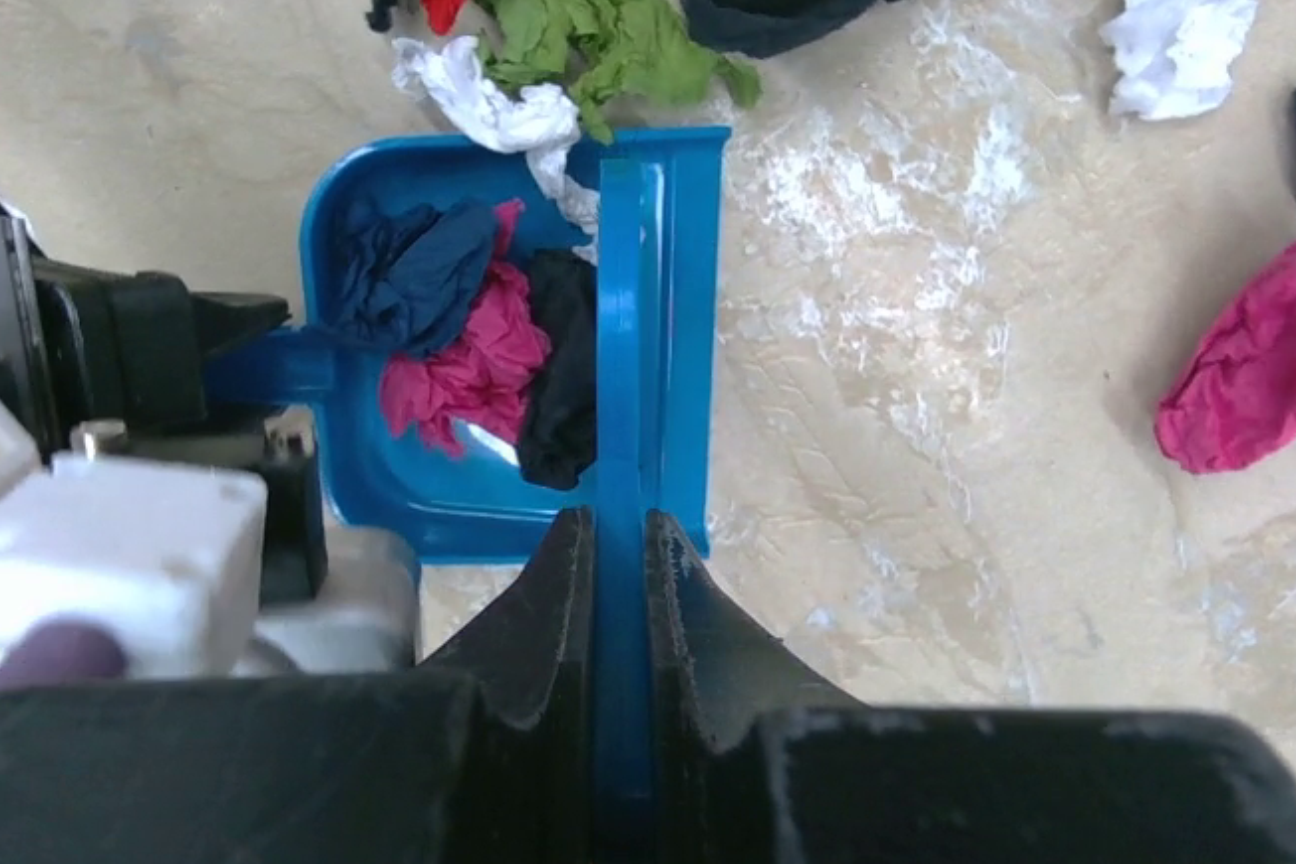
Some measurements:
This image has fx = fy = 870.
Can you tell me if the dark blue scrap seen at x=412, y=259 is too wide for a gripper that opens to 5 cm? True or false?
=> False
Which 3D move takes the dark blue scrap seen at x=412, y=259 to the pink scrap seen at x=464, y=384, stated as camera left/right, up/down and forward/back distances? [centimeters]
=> 1.2 cm right, 3.2 cm down, 1.0 cm forward
